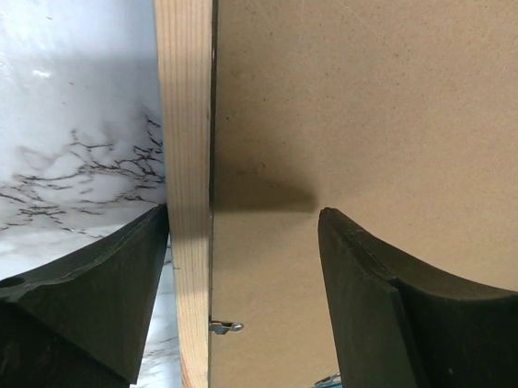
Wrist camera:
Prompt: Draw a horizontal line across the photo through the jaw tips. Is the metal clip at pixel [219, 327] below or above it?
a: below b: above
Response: a

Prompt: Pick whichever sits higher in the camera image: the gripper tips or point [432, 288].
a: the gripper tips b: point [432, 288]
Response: a

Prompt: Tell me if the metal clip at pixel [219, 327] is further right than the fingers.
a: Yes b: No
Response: b

